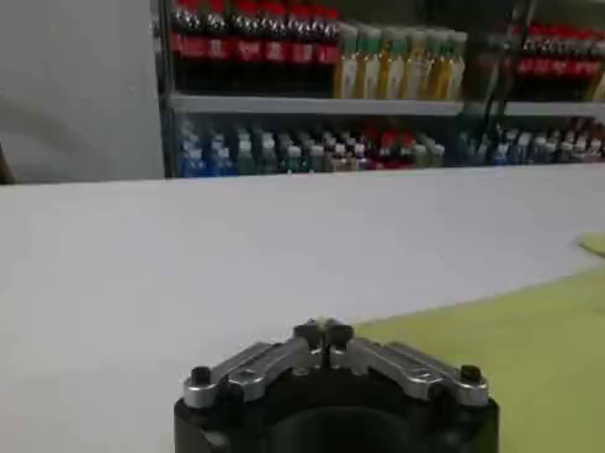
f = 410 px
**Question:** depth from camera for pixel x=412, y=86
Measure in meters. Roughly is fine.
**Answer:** 1.24 meters

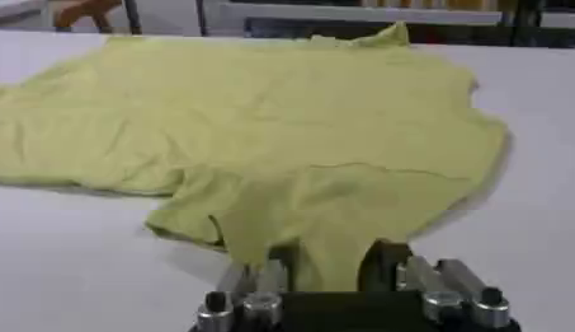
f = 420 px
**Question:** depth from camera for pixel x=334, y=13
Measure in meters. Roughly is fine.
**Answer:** 1.31 meters

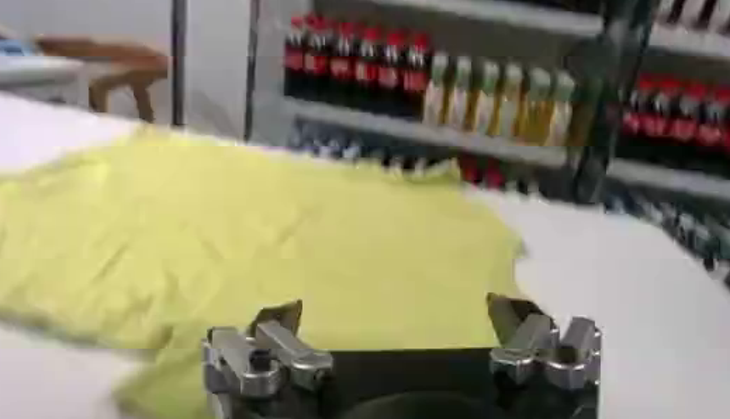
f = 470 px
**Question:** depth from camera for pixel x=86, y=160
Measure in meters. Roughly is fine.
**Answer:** 0.45 meters

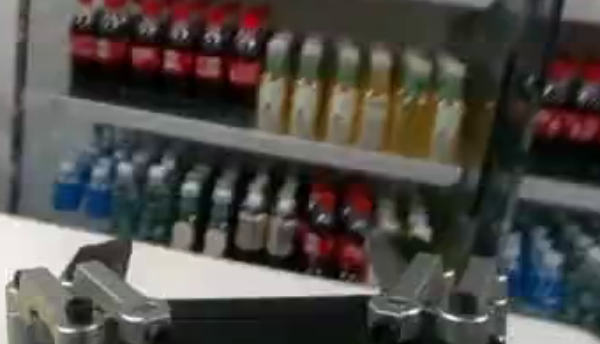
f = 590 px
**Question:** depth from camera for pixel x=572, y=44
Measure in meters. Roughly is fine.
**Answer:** 1.42 meters

